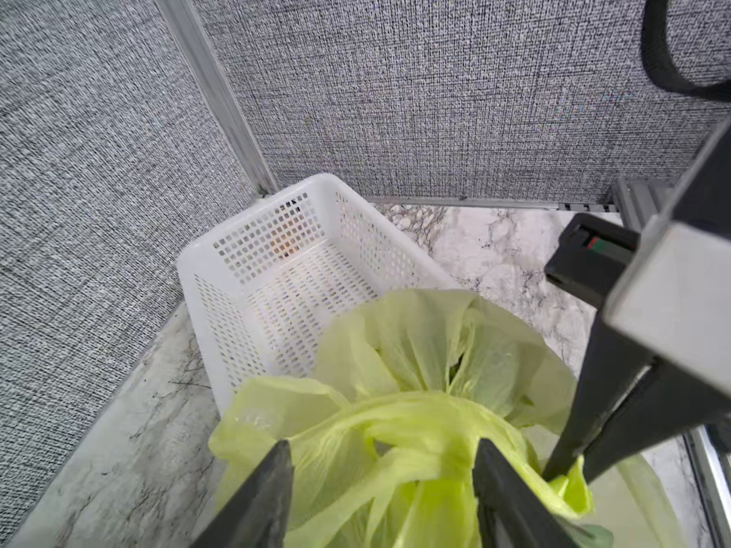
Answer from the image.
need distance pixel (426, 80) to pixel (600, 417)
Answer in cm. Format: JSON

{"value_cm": 50.9}

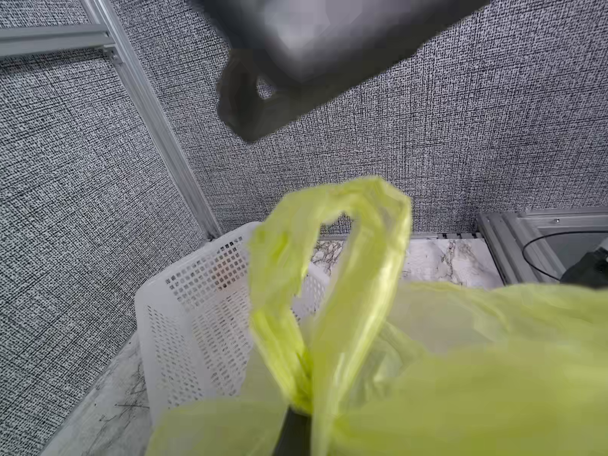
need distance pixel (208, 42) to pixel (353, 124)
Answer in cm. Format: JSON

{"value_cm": 31.4}

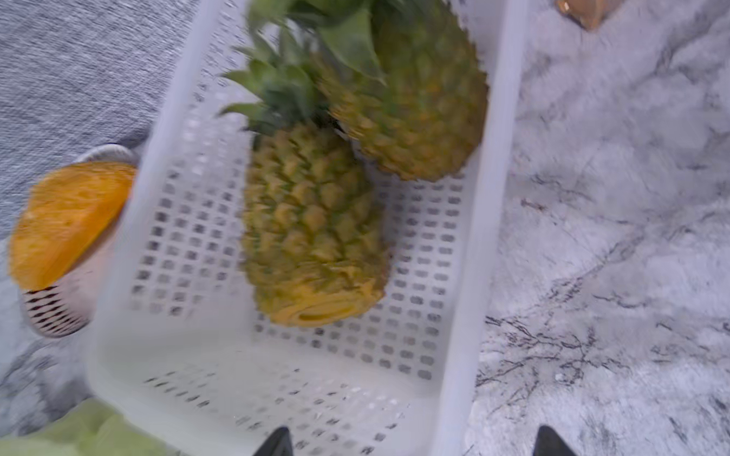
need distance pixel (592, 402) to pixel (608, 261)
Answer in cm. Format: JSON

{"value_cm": 8.5}

